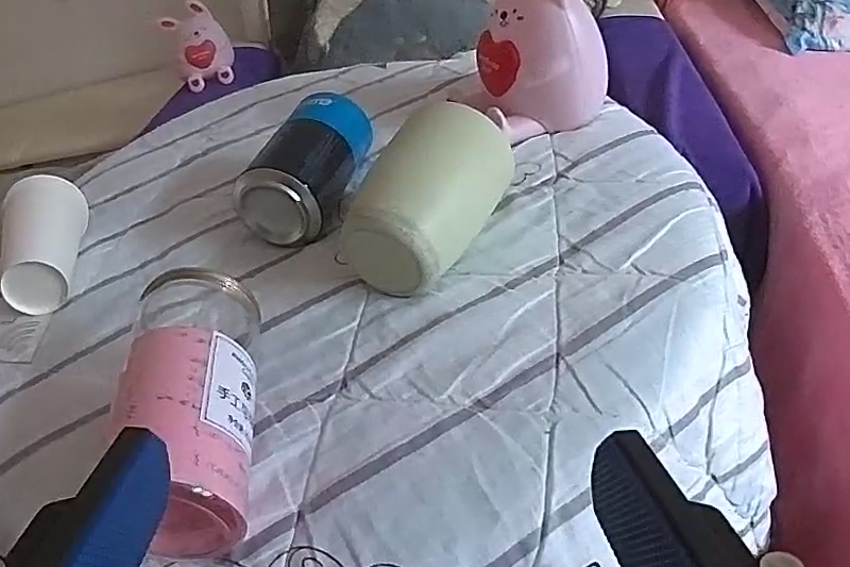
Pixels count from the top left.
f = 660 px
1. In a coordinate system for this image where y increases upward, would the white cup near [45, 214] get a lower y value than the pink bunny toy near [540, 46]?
Yes.
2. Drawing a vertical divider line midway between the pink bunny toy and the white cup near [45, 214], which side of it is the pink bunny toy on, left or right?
Right.
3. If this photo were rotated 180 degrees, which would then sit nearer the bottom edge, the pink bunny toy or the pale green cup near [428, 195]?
The pink bunny toy.
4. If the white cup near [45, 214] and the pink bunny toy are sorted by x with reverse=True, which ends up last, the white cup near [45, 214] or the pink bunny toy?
The white cup.
